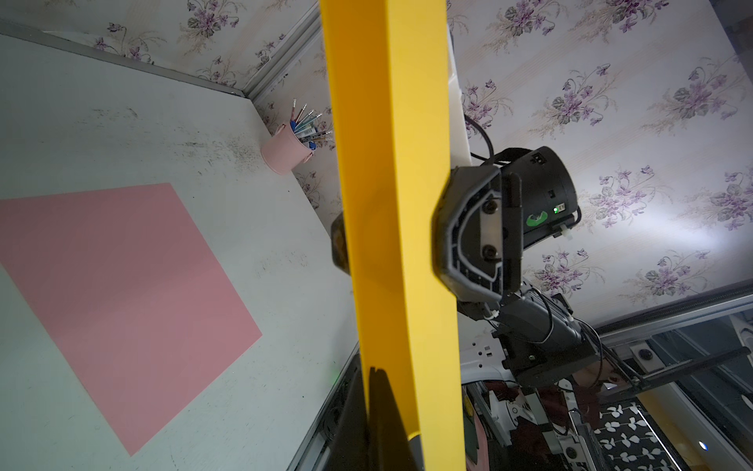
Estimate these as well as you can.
- Is the pink sheet @ <111, 263> on the left or right of the gripper as seen in the photo?
- left
- gripper pushed 130 mm where it points... still short of the pink sheet @ <111, 263>?
- yes
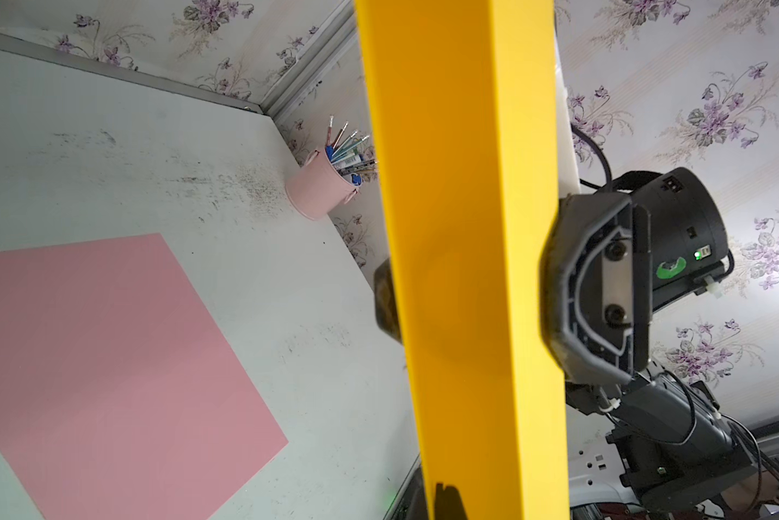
- Is the pink sheet @ <80, 347> on the left or right of the gripper as seen in the photo?
- left
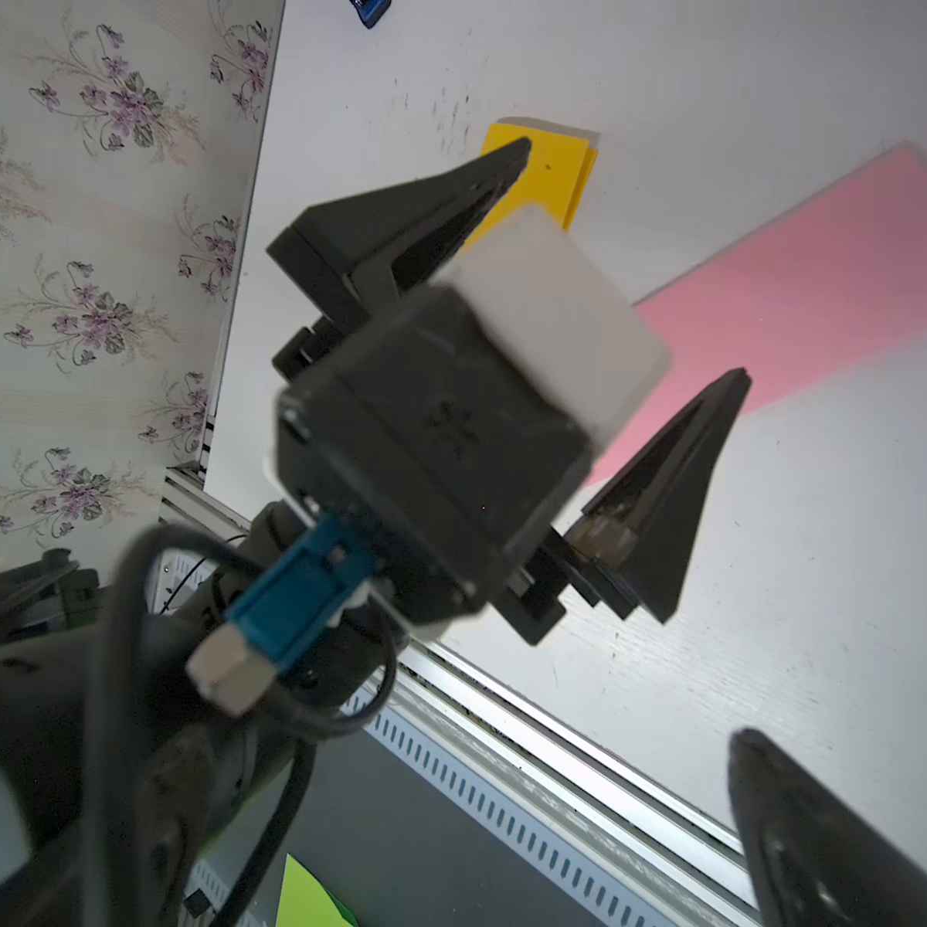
- Is the pink paper @ <863, 268> on the left or right of the gripper as seen in the photo?
- right
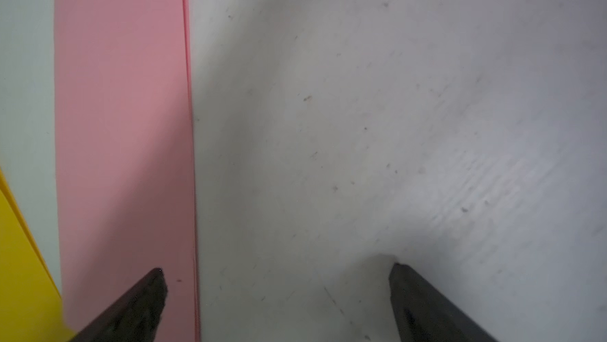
- Is the yellow paper @ <8, 295> on the left or right of the gripper as seen in the photo?
- left
